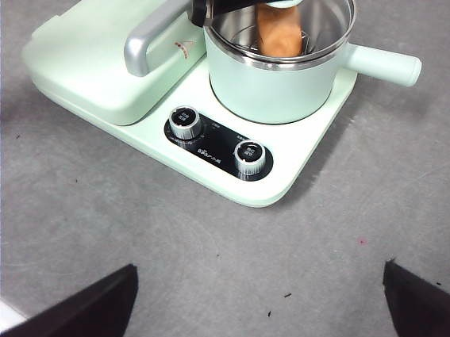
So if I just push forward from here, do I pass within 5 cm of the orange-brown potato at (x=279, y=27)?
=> no
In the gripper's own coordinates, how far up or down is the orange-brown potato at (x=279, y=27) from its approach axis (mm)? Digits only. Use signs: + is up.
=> 94
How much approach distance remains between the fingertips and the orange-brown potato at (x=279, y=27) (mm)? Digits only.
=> 308
